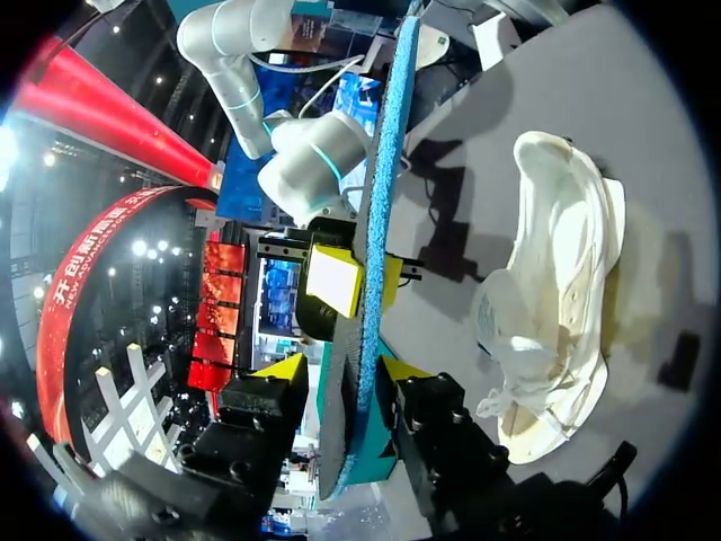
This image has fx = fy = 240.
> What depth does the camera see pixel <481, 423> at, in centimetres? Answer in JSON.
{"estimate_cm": 23.8}
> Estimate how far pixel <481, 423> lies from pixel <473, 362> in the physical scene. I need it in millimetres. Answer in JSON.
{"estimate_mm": 92}
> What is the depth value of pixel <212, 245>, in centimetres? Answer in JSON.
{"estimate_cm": 560.7}
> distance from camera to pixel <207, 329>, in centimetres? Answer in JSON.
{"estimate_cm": 557.4}
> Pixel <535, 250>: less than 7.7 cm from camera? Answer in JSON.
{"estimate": false}
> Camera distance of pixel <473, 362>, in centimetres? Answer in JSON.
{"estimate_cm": 29.0}
